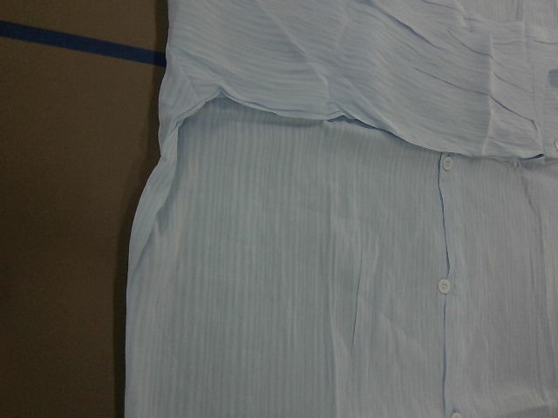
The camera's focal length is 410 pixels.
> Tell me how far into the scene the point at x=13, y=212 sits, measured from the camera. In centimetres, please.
Approximately 23 centimetres.
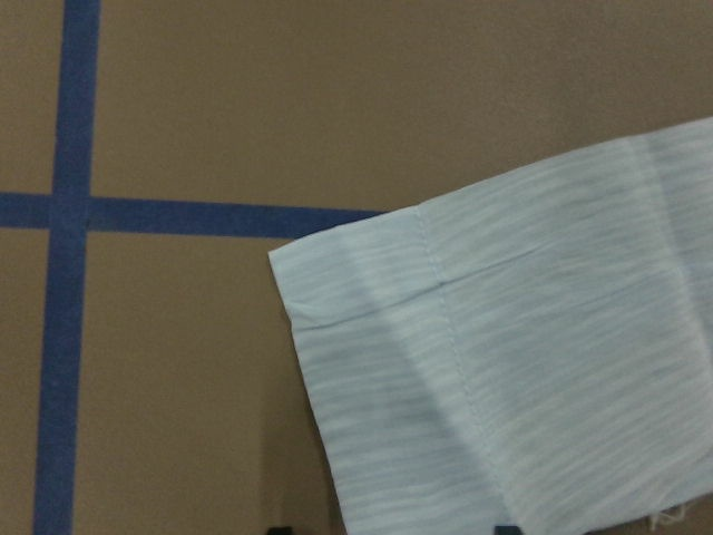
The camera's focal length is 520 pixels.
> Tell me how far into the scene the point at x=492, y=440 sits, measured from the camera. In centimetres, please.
Approximately 16 centimetres.
